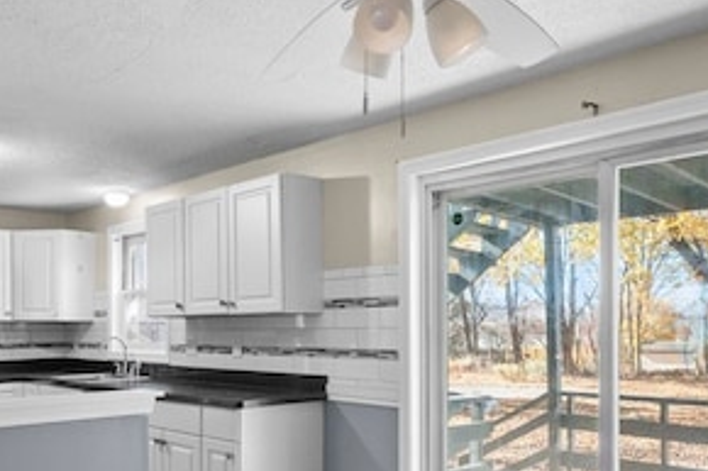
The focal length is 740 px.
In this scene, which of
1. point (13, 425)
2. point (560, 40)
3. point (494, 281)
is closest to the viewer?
point (13, 425)

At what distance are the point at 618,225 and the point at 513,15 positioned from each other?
140 cm

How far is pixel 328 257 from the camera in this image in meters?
3.97

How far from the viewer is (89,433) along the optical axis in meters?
2.42

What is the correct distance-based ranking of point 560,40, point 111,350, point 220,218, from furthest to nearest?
1. point 111,350
2. point 220,218
3. point 560,40

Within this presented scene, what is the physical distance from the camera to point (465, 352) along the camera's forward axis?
350cm

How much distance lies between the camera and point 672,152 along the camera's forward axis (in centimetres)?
288

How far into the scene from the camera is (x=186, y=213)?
4.38 m

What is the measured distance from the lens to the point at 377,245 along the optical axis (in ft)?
12.3

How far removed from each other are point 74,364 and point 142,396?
3703 mm

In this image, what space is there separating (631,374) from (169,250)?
2717mm

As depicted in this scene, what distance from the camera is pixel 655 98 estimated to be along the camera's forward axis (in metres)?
2.85

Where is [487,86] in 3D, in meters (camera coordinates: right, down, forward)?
(0.54, -0.60, 3.27)

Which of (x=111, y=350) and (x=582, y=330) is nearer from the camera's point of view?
(x=582, y=330)

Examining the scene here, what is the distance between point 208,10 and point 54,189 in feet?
10.3

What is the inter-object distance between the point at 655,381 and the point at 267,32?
1.91m

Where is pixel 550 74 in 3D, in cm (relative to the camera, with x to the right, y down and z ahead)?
(76, -62, 315)

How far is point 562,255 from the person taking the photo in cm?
323

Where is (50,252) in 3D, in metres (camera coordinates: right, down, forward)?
(-2.33, 0.14, 5.52)

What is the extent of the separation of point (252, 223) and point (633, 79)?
75.9 inches

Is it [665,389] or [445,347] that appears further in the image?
[445,347]

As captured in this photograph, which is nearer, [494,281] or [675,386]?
[675,386]

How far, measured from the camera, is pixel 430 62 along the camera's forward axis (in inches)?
116
